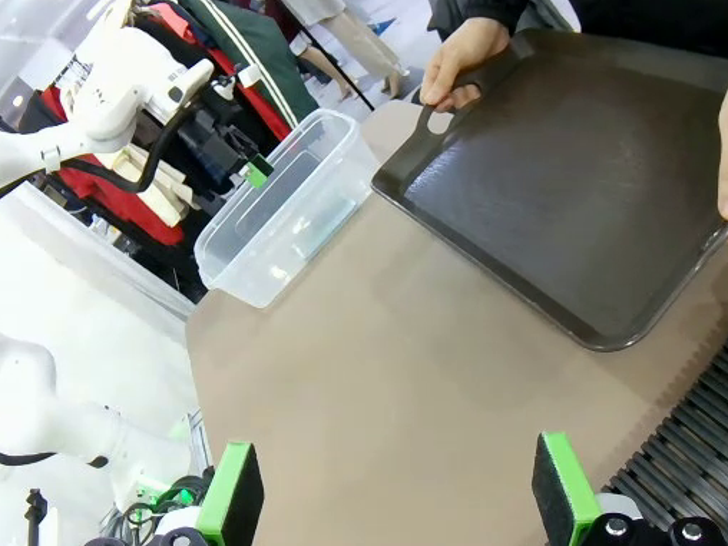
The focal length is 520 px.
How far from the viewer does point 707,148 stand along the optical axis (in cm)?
36.4

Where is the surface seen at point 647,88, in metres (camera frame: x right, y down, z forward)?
(0.278, -0.188, 0.441)

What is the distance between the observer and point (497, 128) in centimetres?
56.4

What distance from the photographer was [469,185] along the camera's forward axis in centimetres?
55.1

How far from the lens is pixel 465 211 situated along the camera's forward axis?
21.11 inches

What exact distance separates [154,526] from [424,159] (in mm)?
776

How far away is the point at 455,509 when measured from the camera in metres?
0.395

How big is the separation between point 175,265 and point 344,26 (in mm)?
1924

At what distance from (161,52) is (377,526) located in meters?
0.695

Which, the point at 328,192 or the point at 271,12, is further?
the point at 271,12

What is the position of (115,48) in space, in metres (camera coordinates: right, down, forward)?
(-0.371, -0.338, 0.663)

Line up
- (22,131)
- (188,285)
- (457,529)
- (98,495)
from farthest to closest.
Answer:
(188,285)
(22,131)
(98,495)
(457,529)

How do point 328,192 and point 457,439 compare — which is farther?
point 328,192

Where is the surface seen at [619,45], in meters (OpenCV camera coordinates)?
(0.269, -0.248, 0.472)

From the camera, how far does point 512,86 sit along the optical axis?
583mm

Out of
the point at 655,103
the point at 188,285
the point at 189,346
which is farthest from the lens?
the point at 188,285

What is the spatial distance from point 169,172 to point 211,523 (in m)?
1.945

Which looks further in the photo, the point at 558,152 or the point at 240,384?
the point at 240,384

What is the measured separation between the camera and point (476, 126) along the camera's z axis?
1.942 ft

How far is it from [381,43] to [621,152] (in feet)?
10.529

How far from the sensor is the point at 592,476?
1.101 feet

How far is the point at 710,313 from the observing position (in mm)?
344

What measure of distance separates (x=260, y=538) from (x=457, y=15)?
1.898 meters
